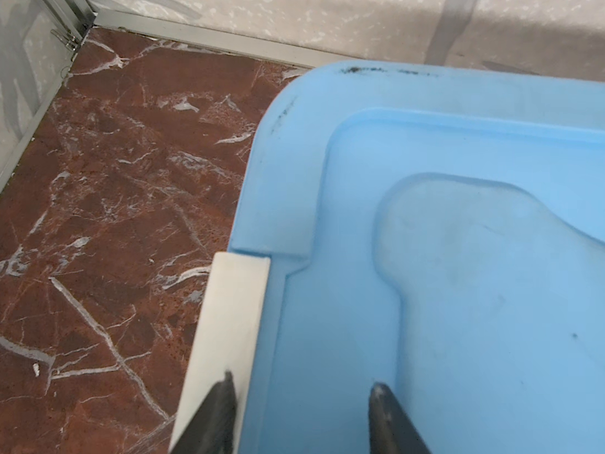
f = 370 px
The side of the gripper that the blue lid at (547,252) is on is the right.
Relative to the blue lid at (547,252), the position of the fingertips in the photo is lower.
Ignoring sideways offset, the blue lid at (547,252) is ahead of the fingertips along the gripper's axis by 3 cm.
